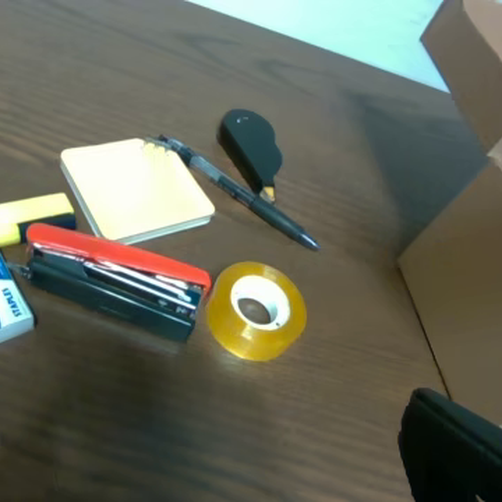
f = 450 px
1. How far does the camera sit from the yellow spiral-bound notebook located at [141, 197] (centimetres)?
About 29.4 centimetres.
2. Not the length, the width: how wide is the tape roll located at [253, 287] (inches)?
About 2.1 inches across.
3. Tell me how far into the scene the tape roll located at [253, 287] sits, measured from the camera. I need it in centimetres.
The camera is 26.5 centimetres from the tape roll located at [253, 287].
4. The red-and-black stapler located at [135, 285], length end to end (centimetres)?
Estimated 9.3 centimetres.
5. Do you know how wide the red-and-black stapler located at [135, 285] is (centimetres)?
I'd say 3.8 centimetres.
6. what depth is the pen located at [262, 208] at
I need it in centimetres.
About 32.4 centimetres.
